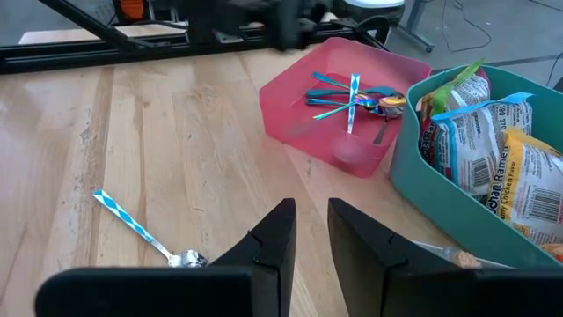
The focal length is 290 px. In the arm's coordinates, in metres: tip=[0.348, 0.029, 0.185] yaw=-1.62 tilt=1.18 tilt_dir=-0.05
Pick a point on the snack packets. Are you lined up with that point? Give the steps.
Snack packets: pixel (480, 132)
Where the gripper would land, going straight down: below the picture
Offset right in the picture ≈ 0.208 m
Offset up in the picture ≈ 0.184 m
Picture right, in the arm's axes = (cos(yaw), sin(yaw)) = (cos(-1.62), sin(-1.62)) = (-0.049, -0.999)
Picture up, in the arm's axes = (-sin(yaw), cos(yaw)) = (0.999, -0.049)
Move = offset right × picture right + offset up × picture up = 0.208 × (-0.049, -0.999) + 0.184 × (0.999, -0.049) = (0.174, -0.217) m
New position = tip + move = (0.348, 0.029) + (0.174, -0.217) = (0.522, -0.188) m
Distance to move = √(0.174² + (-0.217)²) = 0.278 m
Lined up (within 0.02 m)? 0.278 ≥ 0.02, so no
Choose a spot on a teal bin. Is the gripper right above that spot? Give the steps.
Teal bin: pixel (422, 190)
Where the gripper would land, going straight down: below the picture
Offset right in the picture ≈ 0.150 m
Offset up in the picture ≈ 0.149 m
Picture right, in the arm's axes = (cos(yaw), sin(yaw)) = (cos(-1.62), sin(-1.62)) = (-0.049, -0.999)
Picture up, in the arm's axes = (-sin(yaw), cos(yaw)) = (0.999, -0.049)
Move = offset right × picture right + offset up × picture up = 0.150 × (-0.049, -0.999) + 0.149 × (0.999, -0.049) = (0.142, -0.157) m
New position = tip + move = (0.348, 0.029) + (0.142, -0.157) = (0.490, -0.128) m
Distance to move = √(0.142² + (-0.157)²) = 0.212 m
Lined up (within 0.02 m)? 0.212 ≥ 0.02, so no
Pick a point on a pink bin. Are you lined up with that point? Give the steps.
Pink bin: pixel (299, 123)
Where the gripper would land, going straight down: below the picture
Offset right in the picture ≈ 0.010 m
Offset up in the picture ≈ 0.239 m
Picture right, in the arm's axes = (cos(yaw), sin(yaw)) = (cos(-1.62), sin(-1.62)) = (-0.049, -0.999)
Picture up, in the arm's axes = (-sin(yaw), cos(yaw)) = (0.999, -0.049)
Move = offset right × picture right + offset up × picture up = 0.010 × (-0.049, -0.999) + 0.239 × (0.999, -0.049) = (0.238, -0.022) m
New position = tip + move = (0.348, 0.029) + (0.238, -0.022) = (0.586, 0.007) m
Distance to move = √(0.238² + (-0.022)²) = 0.239 m
Lined up (within 0.02 m)? 0.239 ≥ 0.02, so no
